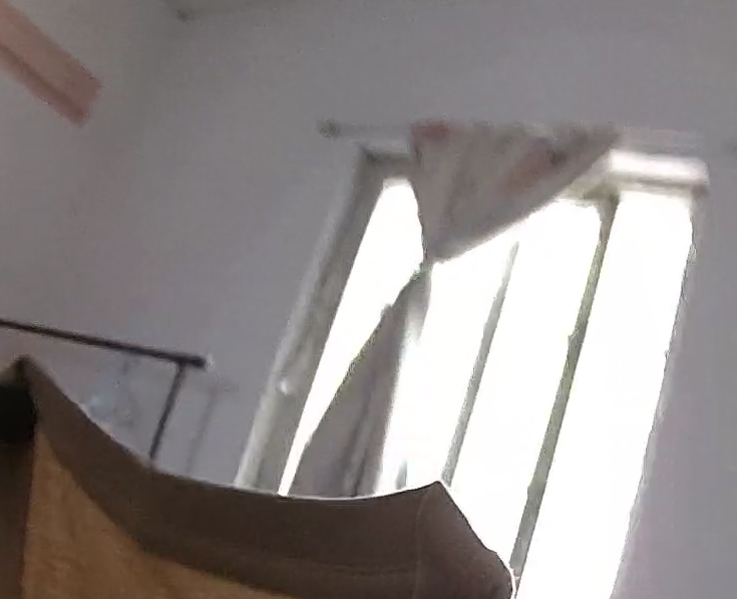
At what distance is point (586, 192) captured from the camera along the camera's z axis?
160.9cm

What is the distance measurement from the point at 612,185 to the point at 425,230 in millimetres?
415

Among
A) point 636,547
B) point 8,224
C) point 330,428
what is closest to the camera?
point 636,547

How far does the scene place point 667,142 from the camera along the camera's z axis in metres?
1.48

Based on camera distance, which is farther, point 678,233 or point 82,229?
point 82,229

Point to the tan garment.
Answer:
(144, 589)

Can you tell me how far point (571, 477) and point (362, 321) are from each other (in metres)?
0.57

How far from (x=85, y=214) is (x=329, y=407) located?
137.1 cm

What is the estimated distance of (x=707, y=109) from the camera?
1.49 meters

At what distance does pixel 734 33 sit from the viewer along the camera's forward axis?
1.56m

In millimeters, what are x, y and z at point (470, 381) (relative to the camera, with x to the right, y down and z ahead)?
(207, 166, 1519)

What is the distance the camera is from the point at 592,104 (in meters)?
1.63

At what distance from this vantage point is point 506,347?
153.7 centimetres

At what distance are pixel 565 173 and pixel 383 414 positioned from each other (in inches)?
24.11

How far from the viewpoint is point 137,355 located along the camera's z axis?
177.3 centimetres

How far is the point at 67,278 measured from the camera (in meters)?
2.28

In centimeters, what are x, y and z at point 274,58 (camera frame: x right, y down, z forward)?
(-30.8, -76.0, 228.6)

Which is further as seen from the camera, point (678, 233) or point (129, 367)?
point (129, 367)
